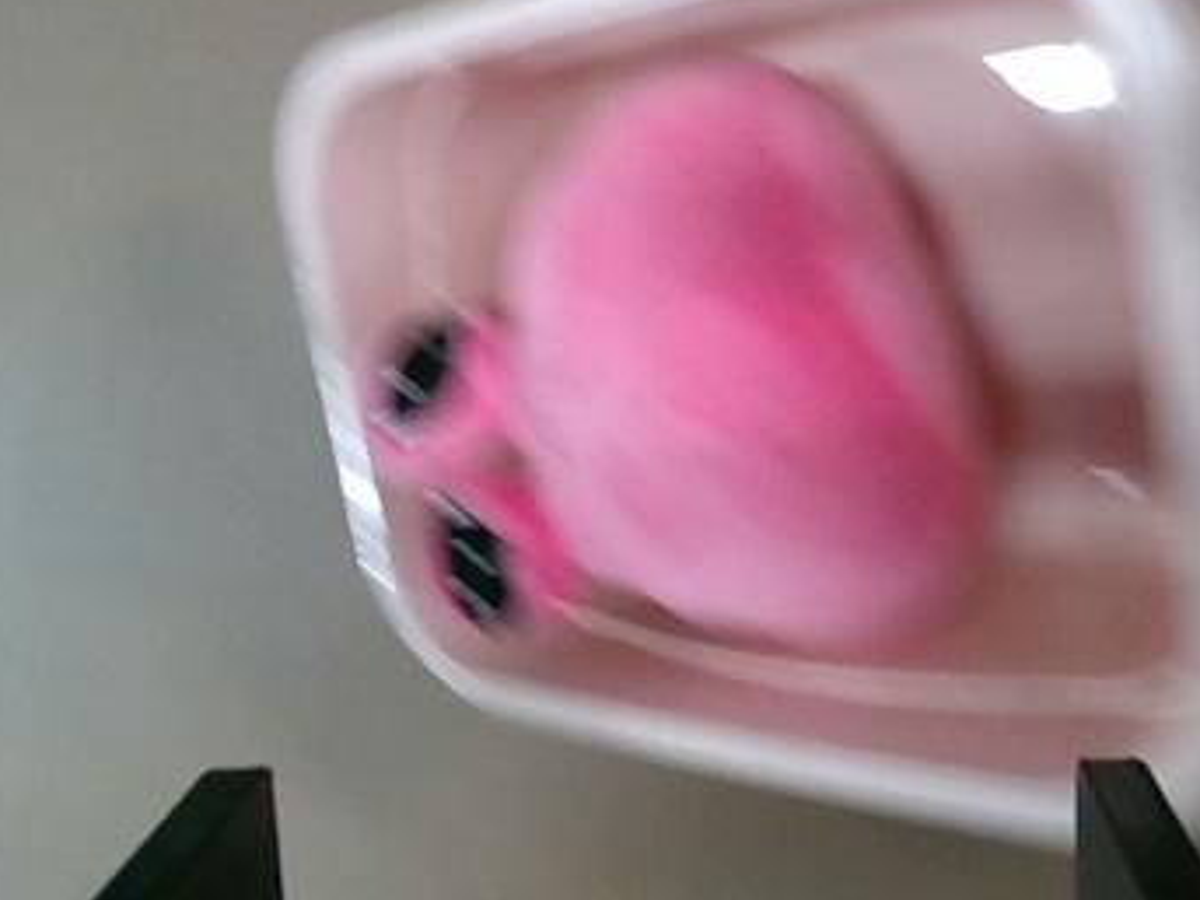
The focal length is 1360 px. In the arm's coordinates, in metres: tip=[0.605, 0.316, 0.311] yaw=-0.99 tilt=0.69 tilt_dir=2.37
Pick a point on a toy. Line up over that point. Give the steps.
Toy: pixel (715, 418)
Where the gripper would land: (1186, 423)
Offset right in the picture ≈ -0.157 m
Offset up in the picture ≈ -0.041 m
Picture right, in the arm's axes = (cos(yaw), sin(yaw)) = (cos(-0.99), sin(-0.99)) = (0.549, -0.836)
Picture up, in the arm's axes = (-sin(yaw), cos(yaw)) = (0.836, 0.549)
Move = offset right · picture right + offset up · picture up = -0.157 · (0.549, -0.836) + (-0.041) · (0.836, 0.549) = (-0.120, 0.109) m
New position = tip + move = (0.605, 0.316) + (-0.120, 0.109) = (0.485, 0.425) m
Distance to move = √((-0.120)² + 0.109²) = 0.162 m
Already lined up (within 0.02 m)? 0.162 ≥ 0.02, so no
